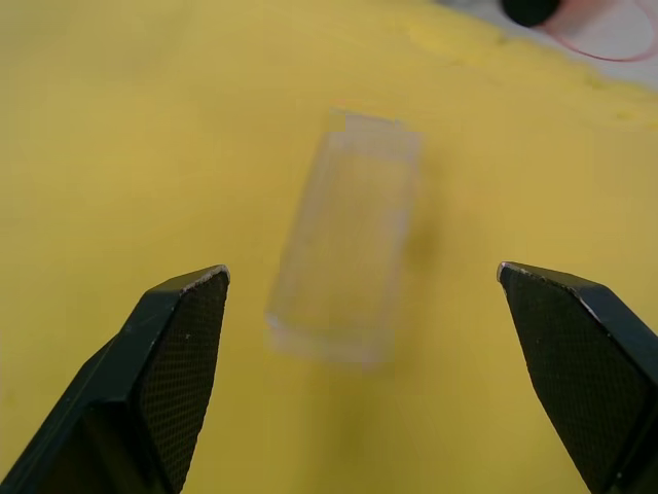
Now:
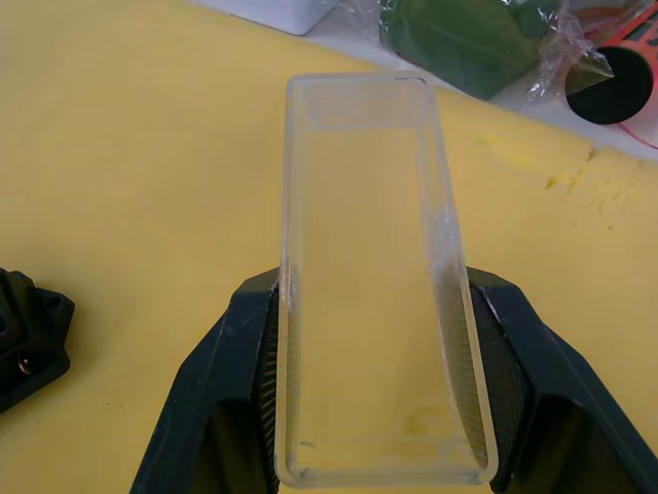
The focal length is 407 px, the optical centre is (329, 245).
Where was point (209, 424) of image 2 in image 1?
on the gripper
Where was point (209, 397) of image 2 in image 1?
on the gripper
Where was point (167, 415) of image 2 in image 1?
on the gripper
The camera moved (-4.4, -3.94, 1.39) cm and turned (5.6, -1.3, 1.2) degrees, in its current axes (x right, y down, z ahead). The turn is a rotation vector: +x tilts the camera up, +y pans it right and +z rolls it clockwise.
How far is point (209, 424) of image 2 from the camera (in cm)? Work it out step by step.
Match in image 1: it moves with the camera, so can't triangulate
Depth by eye ≈ 5.7 cm
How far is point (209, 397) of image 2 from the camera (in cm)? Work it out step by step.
Match in image 1: it moves with the camera, so can't triangulate
Depth by eye ≈ 6.0 cm
